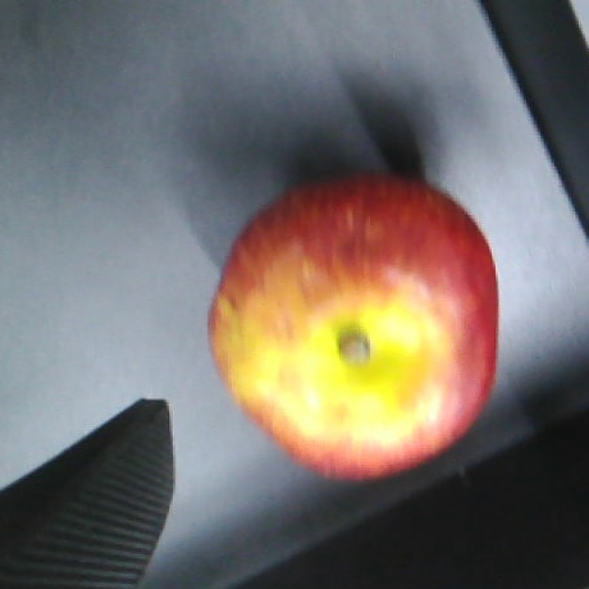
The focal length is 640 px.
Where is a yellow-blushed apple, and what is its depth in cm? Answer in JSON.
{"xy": [354, 313], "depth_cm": 13.1}
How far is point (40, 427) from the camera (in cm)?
22.5
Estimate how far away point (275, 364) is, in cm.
13.6
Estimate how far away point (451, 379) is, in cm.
13.5
